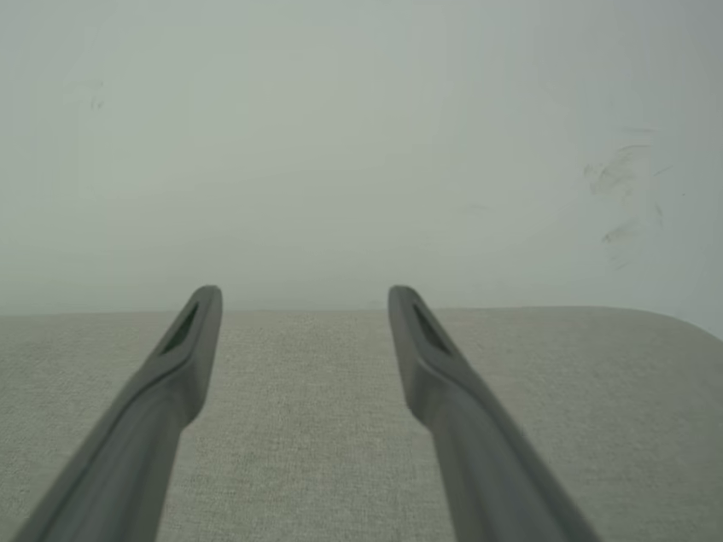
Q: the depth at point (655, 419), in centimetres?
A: 31.9 centimetres.
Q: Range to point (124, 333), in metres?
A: 0.428 metres.
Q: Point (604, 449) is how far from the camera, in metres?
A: 0.291 metres.
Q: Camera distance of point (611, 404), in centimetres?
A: 33.2 centimetres.
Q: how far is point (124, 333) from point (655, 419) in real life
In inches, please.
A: 19.1 inches.
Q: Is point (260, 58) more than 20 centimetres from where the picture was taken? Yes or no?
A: Yes.
